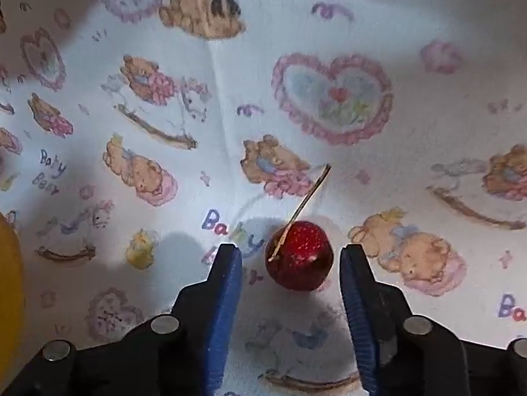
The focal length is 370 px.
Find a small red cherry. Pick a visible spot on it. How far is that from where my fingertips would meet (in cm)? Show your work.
Where the fingertips would meet: pixel (293, 261), depth ≈ 12.9 cm
Small red cherry: pixel (298, 256), depth ≈ 12.6 cm
Ahead = object depth - fingertip depth = 12.6 - 12.9 = -0.3 cm
Right of the fingertips ≈ 0.2 cm
Down from the fingertips ≈ -0.3 cm
Distance = √(ahead² + right² + down²) = √((-0.3)² + 0.2² + (-0.3)²) = 0.5 cm
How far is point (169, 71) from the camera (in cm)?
12.1
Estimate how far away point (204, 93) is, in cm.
12.4
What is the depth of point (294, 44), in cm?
9.6
